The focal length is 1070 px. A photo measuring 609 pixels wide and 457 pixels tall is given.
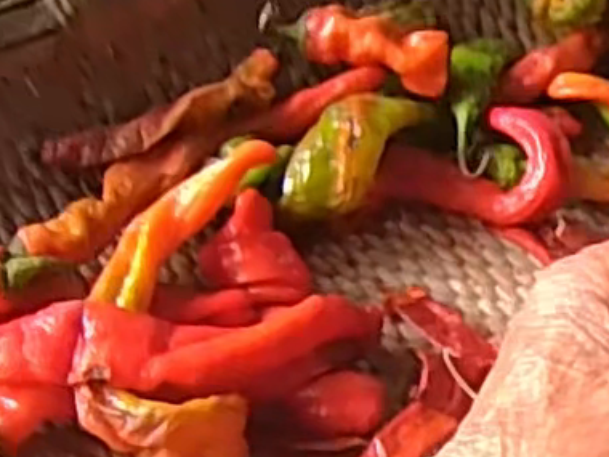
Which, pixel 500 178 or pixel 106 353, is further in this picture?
pixel 500 178

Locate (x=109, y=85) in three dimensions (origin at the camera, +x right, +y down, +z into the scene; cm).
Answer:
(-8.6, -6.3, 47.8)

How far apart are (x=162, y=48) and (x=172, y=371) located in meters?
0.176

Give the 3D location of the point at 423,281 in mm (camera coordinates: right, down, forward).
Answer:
(55, 24, 487)

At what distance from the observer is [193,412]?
0.367m

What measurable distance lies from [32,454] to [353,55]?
0.231m

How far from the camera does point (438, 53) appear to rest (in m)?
0.499

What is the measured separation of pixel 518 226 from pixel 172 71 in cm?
17.7

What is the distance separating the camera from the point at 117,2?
0.474m

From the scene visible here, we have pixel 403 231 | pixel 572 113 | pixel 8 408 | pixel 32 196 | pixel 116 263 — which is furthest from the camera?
pixel 572 113

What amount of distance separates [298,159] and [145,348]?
125mm

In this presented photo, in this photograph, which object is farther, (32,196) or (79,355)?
(32,196)

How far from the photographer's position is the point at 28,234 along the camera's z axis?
16.22 inches

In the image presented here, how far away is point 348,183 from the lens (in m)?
0.466

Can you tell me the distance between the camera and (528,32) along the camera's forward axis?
61.7cm

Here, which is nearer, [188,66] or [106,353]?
[106,353]

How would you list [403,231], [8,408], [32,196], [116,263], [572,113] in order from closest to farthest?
[8,408] → [116,263] → [32,196] → [403,231] → [572,113]

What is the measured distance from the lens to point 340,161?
0.464m

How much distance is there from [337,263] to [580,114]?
0.168 meters

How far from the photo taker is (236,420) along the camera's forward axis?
1.255 ft

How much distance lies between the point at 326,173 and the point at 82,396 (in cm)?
15.1

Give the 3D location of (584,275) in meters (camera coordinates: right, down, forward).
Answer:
(0.066, 0.011, 0.247)

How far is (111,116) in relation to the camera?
479 millimetres
